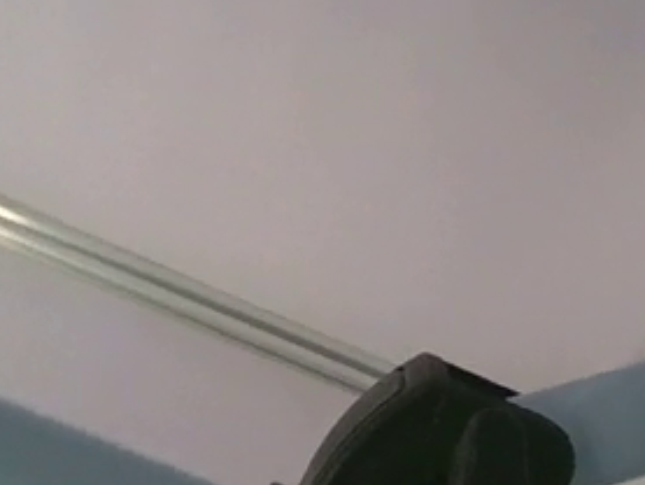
What distance separates the surface at (40, 120) from the camera in cm?
Close to 79.0 centimetres.
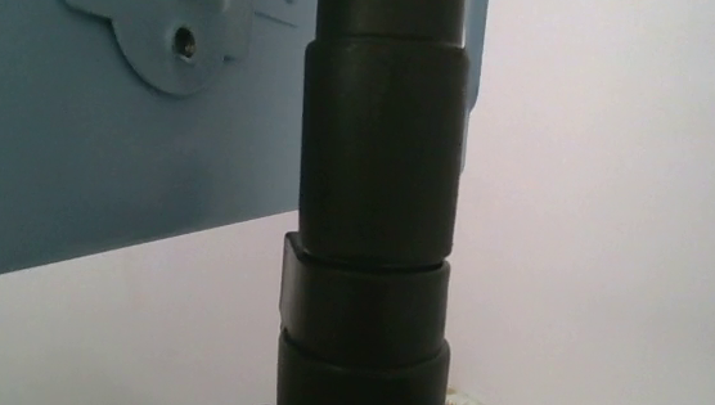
What distance separates the surface at (500, 219) from the camera in cm?
Close to 74.9 centimetres.
